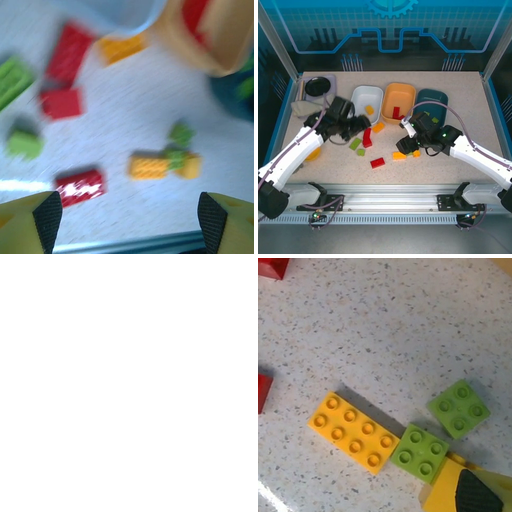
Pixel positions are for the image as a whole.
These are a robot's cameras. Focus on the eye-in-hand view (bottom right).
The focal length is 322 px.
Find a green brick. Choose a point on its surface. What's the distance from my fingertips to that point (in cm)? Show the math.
Where the fingertips would meet: at (349, 486), depth: about 9.3 cm
Green brick: at (422, 453), depth: about 22.5 cm
Forward = object depth - fingertip depth = 22.5 - 9.3 = 13.2 cm
Right of the fingertips: about 5.3 cm
Down from the fingertips: about 2.6 cm
Distance = sqrt(forward^2 + right^2 + down^2) = sqrt(13.2^2 + 5.3^2 + 2.6^2) = 14.5 cm
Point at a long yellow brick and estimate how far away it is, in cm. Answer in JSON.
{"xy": [353, 432], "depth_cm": 23.5}
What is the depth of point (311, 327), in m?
0.27
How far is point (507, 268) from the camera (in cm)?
24.1
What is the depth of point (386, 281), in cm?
27.0
